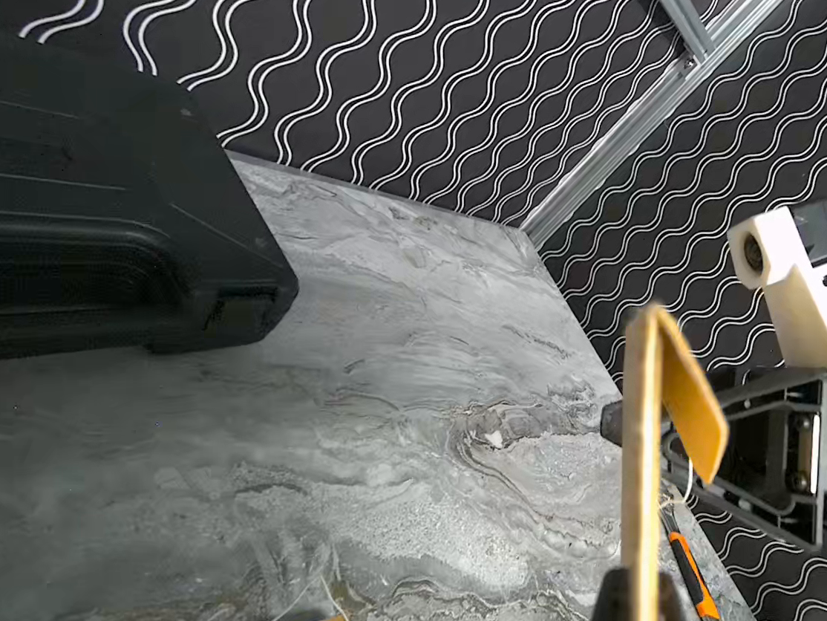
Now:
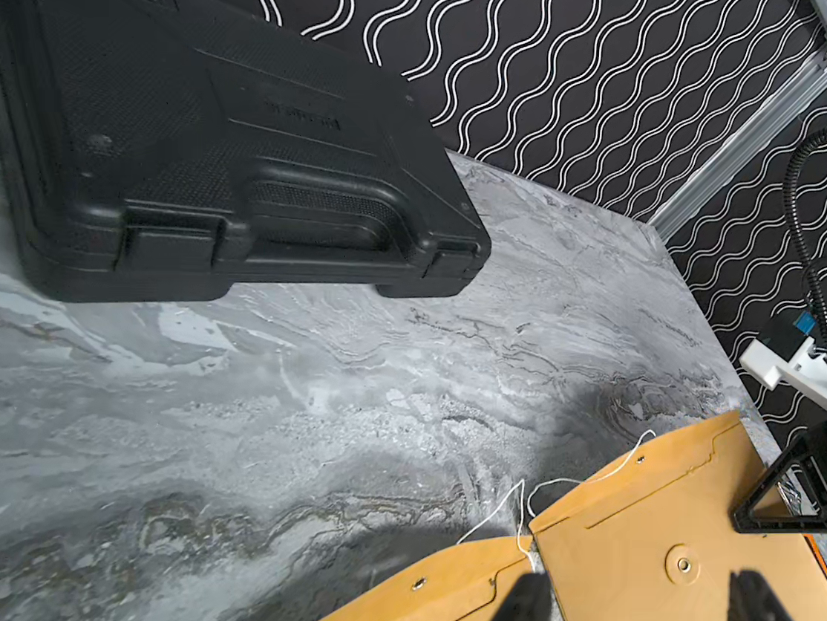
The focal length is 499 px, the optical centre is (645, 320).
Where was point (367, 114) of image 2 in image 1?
[115, 138]
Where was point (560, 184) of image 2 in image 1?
[413, 193]
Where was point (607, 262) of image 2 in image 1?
[466, 278]
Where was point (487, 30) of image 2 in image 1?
[296, 29]
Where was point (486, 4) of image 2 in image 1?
[291, 0]
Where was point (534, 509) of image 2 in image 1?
[358, 577]
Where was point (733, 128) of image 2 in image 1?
[601, 132]
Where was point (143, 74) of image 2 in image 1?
out of view
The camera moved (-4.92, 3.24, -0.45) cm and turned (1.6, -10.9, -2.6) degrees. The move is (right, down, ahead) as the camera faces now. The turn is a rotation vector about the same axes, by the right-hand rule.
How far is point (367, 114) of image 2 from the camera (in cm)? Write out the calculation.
In image 1: (115, 138)
Lens distortion: small, but non-square pixels can throw off triangulation
Estimated depth ≈ 35.3 cm
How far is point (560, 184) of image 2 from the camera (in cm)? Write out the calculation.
In image 1: (413, 193)
Lens distortion: small, but non-square pixels can throw off triangulation
Estimated depth ≈ 71.0 cm
